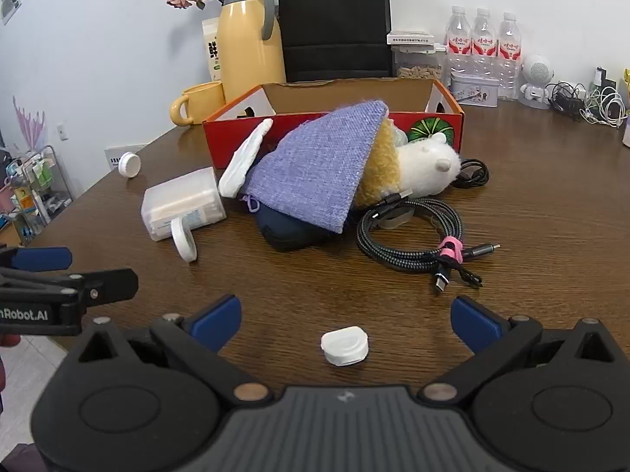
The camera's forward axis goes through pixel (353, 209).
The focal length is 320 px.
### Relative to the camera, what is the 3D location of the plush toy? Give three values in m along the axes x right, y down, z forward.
(0.062, -0.050, 0.284)

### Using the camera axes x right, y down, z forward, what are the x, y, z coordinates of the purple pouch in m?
(-0.018, -0.042, 0.242)

